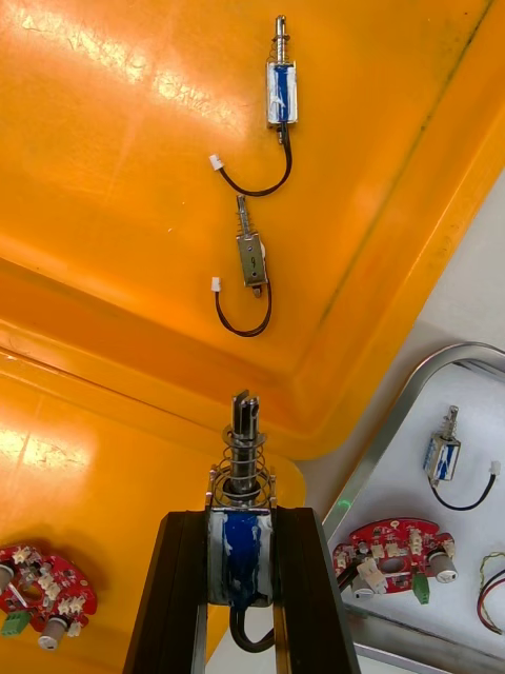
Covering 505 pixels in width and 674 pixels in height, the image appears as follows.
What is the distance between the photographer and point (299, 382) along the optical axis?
26.7cm

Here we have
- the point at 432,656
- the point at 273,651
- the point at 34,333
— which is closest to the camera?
the point at 34,333

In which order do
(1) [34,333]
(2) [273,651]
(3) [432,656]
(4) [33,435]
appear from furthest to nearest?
(2) [273,651]
(3) [432,656]
(4) [33,435]
(1) [34,333]

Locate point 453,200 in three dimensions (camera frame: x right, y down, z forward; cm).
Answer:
(9.5, -5.7, 18.5)

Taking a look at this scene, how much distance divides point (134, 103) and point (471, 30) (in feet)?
0.623

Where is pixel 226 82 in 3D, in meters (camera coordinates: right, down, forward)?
(-0.009, -0.135, 0.227)

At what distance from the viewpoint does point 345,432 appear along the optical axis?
0.218 meters

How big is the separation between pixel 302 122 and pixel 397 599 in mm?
370

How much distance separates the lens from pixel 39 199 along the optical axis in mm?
241

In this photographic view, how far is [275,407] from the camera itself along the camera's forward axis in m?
0.239

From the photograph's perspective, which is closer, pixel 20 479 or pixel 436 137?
pixel 436 137

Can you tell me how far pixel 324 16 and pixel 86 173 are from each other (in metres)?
0.156

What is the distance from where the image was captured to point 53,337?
0.201 m

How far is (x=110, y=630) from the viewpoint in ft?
1.121

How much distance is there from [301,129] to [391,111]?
0.053 metres

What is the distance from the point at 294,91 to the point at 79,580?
0.359 m

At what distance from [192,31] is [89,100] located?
67 millimetres

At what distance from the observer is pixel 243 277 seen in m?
0.259

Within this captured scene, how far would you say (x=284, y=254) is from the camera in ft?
0.839

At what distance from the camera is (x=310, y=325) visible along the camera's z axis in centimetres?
27.0

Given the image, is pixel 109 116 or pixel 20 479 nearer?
pixel 109 116

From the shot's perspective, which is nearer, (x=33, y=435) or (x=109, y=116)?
(x=109, y=116)

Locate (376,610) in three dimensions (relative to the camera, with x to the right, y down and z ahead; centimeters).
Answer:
(11.2, 23.6, 34.1)
